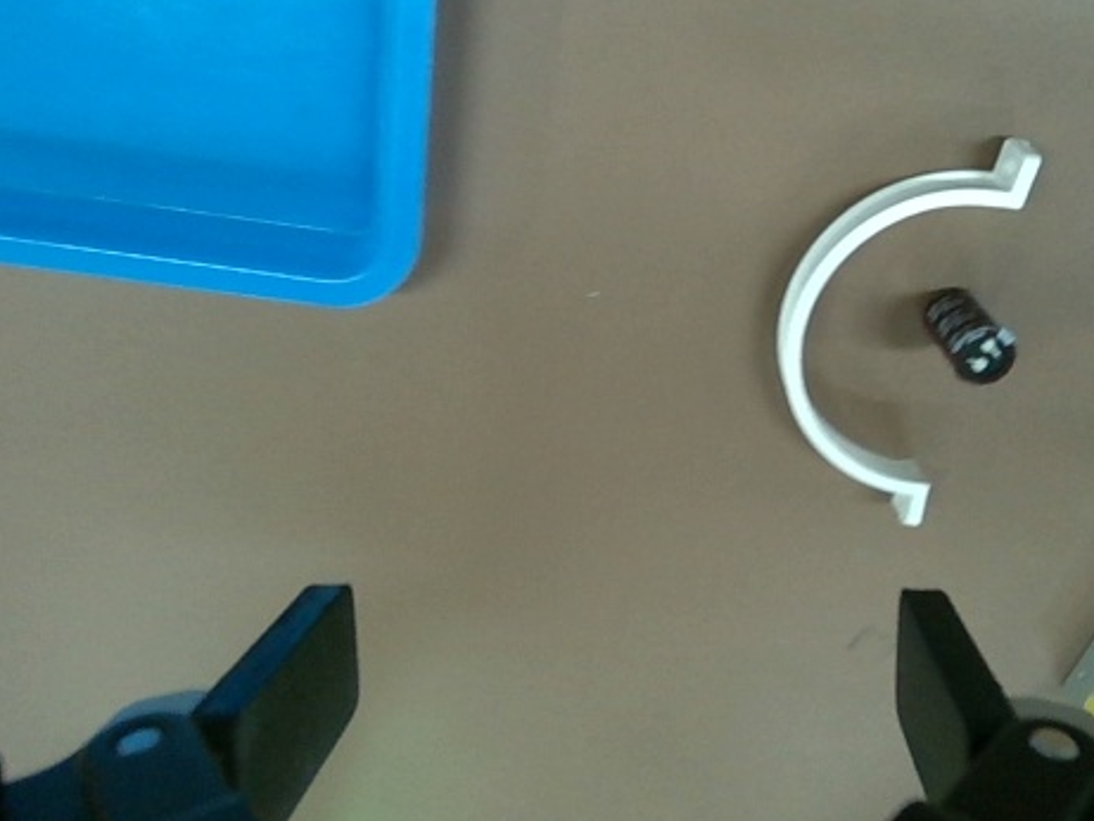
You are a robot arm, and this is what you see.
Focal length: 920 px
A straight line from the capacitor at (978, 347) to the white curved clip at (1000, 188) would be 7.1 cm long.
